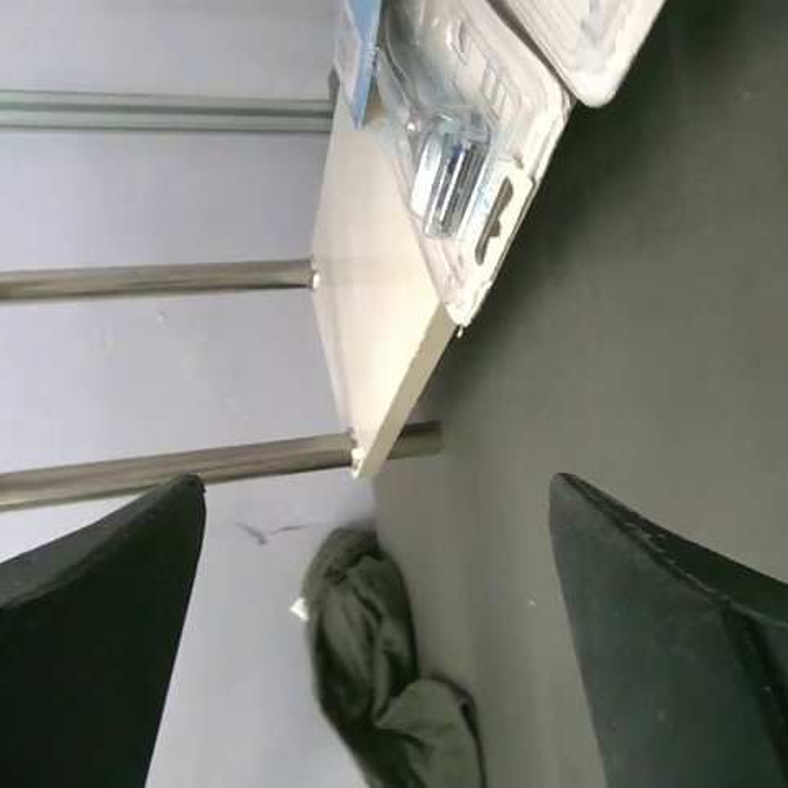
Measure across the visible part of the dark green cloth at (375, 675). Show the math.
Actual size ≈ 9.9 cm
Edge pixels: (320, 706), (416, 653)
Size in the image = √((416 − 320)² + (706 − 653)²) = 110 px
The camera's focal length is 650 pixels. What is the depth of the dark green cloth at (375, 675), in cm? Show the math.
Depth = focal length × actual size / size in the image = 650 × 9.9 / 110 = 58.5 cm
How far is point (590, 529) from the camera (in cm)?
12.0
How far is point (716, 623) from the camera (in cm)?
7.5
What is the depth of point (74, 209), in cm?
66.3
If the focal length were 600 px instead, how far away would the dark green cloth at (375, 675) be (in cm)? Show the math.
Depth = focal length × actual size / size in the image = 600 × 9.9 / 110 = 54.0 cm
